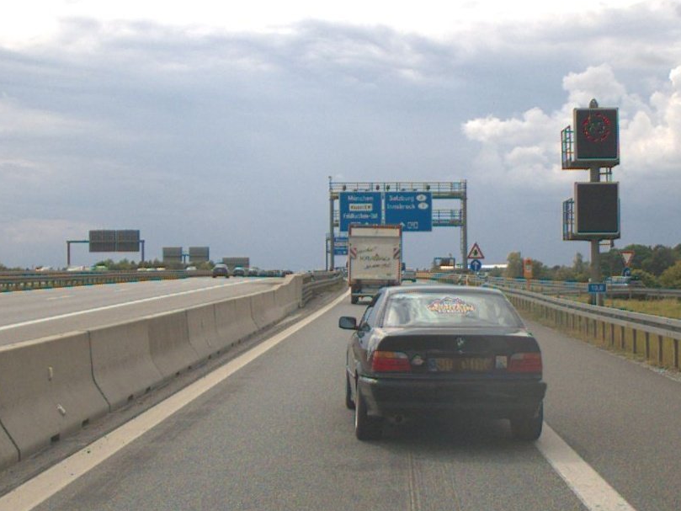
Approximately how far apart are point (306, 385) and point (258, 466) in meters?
7.28

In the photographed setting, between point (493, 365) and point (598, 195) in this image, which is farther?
point (598, 195)

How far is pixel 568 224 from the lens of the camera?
44.6 meters

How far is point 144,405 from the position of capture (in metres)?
14.9

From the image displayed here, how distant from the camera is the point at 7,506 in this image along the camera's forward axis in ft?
28.5

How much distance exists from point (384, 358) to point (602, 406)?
17.7ft

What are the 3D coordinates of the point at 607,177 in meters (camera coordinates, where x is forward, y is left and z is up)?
(43.27, -8.53, 2.38)

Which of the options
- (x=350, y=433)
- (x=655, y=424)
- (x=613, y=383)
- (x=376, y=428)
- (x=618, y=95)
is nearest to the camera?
(x=376, y=428)

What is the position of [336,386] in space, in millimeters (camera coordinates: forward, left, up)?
(17494, 57, -1616)

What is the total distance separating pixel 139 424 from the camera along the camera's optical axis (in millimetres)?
13226

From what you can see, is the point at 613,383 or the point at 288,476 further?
the point at 613,383

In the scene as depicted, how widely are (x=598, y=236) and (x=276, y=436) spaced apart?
32641mm

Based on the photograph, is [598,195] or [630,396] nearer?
[630,396]

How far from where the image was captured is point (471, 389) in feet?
35.6

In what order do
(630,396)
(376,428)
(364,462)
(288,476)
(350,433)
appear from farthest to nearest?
(630,396)
(350,433)
(376,428)
(364,462)
(288,476)

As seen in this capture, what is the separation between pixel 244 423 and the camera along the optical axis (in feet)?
44.0

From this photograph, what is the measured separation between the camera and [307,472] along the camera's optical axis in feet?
34.0

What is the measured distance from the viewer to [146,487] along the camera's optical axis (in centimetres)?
949

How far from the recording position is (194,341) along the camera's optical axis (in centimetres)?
2140

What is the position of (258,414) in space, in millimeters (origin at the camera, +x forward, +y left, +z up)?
(14265, 850, -1586)

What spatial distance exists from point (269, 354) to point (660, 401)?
9.31 m

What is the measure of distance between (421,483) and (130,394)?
6.07 meters

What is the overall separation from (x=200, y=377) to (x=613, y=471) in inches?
365
